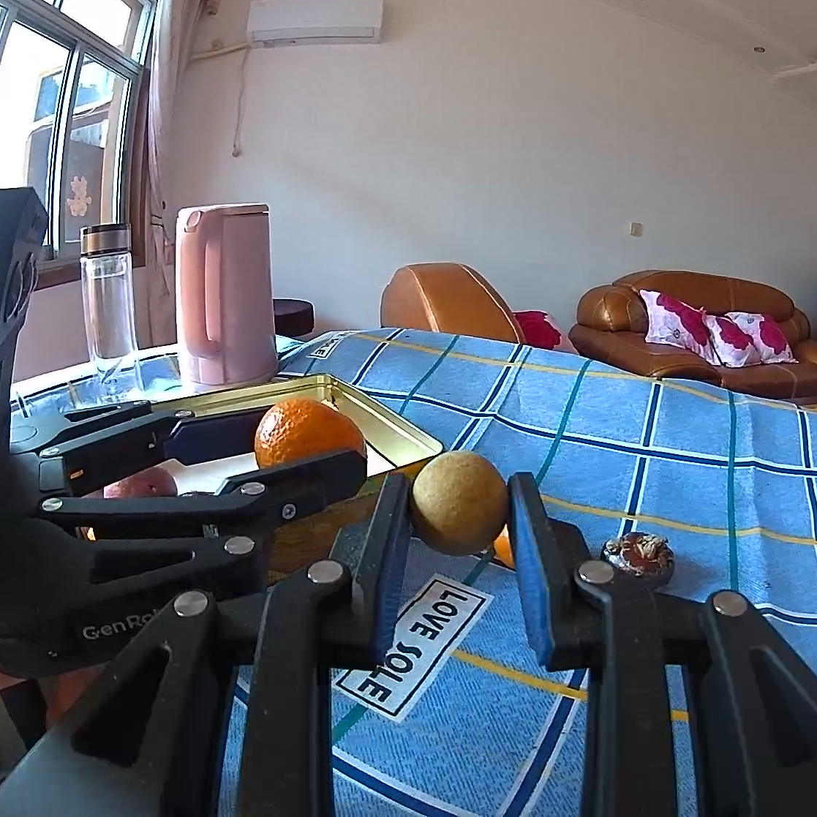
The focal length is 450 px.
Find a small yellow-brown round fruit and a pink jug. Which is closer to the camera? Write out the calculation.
Small yellow-brown round fruit: at (459, 505), depth: about 10.5 cm
Pink jug: at (224, 243), depth: about 44.6 cm
Compare the depths: 10.5 < 44.6
Answer: small yellow-brown round fruit
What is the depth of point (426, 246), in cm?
253.4
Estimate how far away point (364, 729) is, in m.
0.138
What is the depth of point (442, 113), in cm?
230.6
